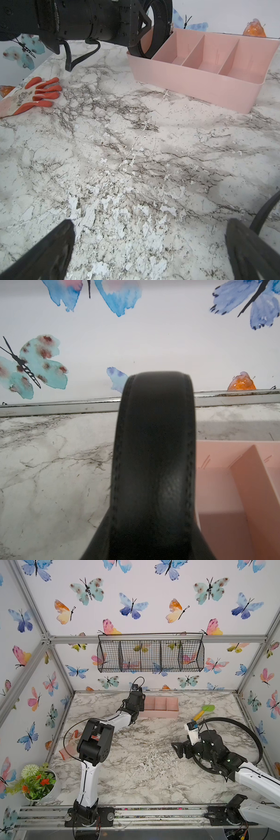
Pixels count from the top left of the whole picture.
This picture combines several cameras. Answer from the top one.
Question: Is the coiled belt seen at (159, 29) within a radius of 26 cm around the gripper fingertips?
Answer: No

